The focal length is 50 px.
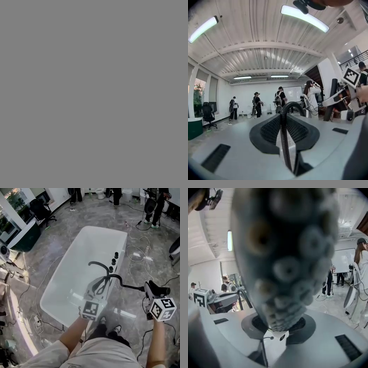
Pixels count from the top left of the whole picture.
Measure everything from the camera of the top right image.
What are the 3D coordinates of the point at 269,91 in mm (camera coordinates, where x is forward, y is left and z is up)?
(4135, 674, -96)

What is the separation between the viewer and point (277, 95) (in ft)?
7.49

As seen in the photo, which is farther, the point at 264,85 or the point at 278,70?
the point at 264,85

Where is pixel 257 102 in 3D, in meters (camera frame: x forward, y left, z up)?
(2.656, 1.088, -0.647)

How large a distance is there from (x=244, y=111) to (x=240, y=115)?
54.1 cm

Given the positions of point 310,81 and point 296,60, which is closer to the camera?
point 310,81

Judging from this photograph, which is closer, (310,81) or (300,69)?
(310,81)

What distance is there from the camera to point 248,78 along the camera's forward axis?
3494mm

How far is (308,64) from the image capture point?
8.368ft

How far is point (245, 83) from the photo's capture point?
3686 mm

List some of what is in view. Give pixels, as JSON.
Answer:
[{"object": "black ribbed hose", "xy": [284, 148]}]

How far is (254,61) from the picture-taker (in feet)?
7.07

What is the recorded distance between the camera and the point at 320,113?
204.3 centimetres

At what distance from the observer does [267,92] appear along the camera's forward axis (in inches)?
161.16

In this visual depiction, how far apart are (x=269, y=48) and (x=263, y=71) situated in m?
1.45

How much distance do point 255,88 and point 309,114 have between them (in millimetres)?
3902

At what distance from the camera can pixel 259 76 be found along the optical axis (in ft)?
10.82

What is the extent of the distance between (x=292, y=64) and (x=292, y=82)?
6.877ft
